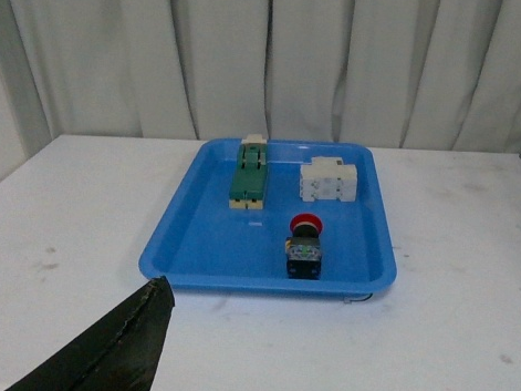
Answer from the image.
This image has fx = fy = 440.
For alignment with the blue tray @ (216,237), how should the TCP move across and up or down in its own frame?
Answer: 11.3 cm left, 24.9 cm down.
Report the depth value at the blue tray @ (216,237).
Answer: About 53.5 cm.
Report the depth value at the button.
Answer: About 47.5 cm.
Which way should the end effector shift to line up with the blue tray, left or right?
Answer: Left.
